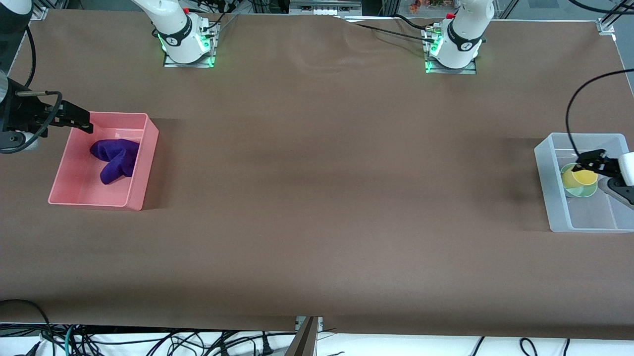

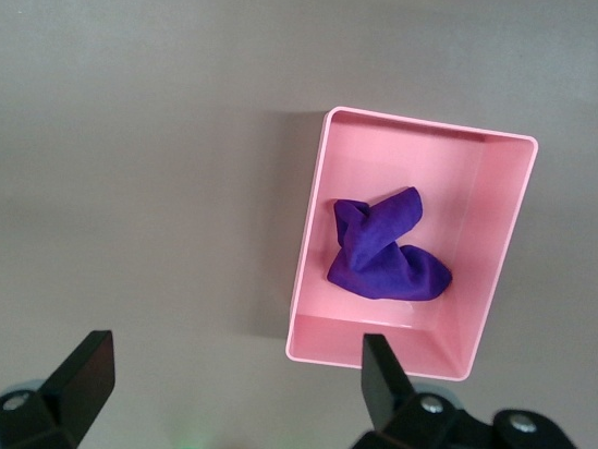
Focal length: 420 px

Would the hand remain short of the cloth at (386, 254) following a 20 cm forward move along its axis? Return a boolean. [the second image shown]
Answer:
true
